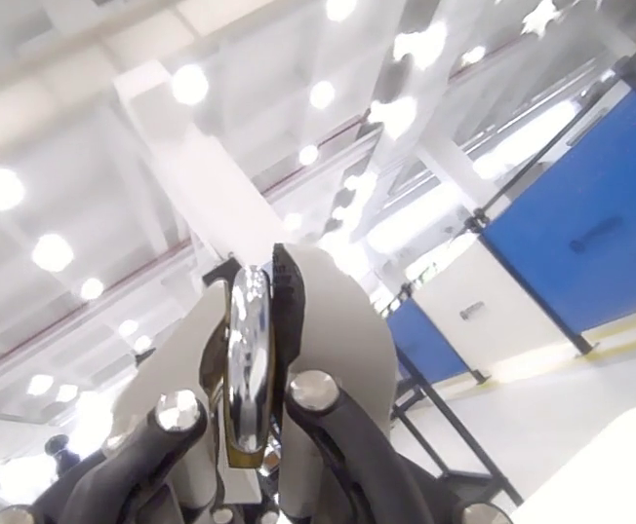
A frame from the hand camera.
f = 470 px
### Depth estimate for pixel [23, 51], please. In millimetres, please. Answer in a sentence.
Relative to the camera, pixel [23, 51] sits at a depth of 2497mm.

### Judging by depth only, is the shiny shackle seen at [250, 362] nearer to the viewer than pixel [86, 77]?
Yes.

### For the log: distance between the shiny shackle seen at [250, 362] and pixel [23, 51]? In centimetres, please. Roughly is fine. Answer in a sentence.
The vector from the shiny shackle seen at [250, 362] to pixel [23, 51] has a length of 314cm.

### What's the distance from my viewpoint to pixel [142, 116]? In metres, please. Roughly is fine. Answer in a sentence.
The depth of pixel [142, 116] is 2.73m.

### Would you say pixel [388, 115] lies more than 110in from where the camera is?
Yes.

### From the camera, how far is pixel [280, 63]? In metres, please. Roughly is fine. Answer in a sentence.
The estimated depth of pixel [280, 63] from the camera is 3.65m.

